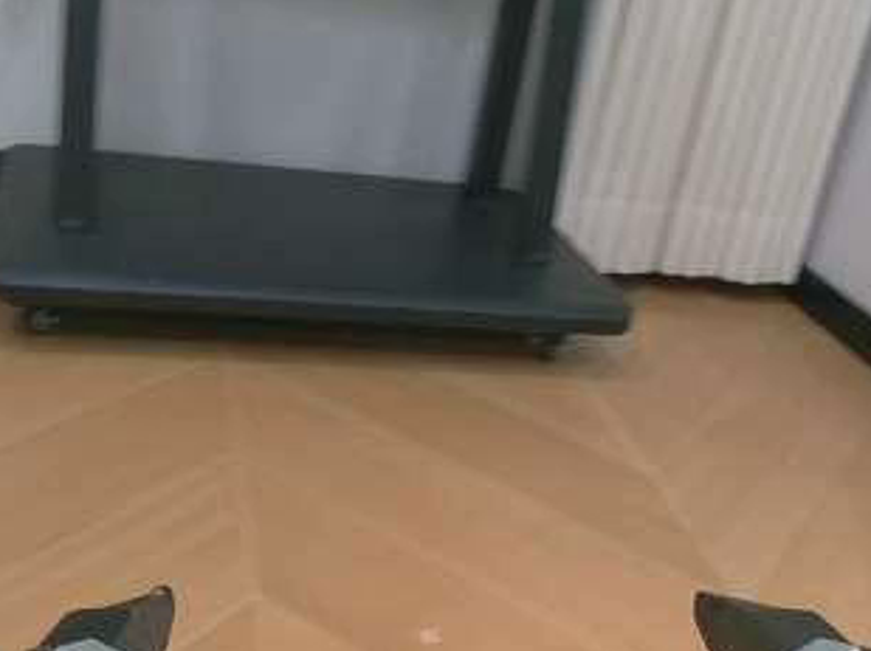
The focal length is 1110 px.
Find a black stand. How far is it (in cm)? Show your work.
Position in the image: (94, 226)
Edges: (69, 8), (584, 8)
Span in pixels = 584 - 69 = 515 px
Real span ≈ 55.1 cm
Depth = focal length · real span / span in pixels = 1110 · 55.1 / 515 = 118.8 cm
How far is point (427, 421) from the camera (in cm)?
110.1
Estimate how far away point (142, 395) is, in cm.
105.7
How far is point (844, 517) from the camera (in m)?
1.067
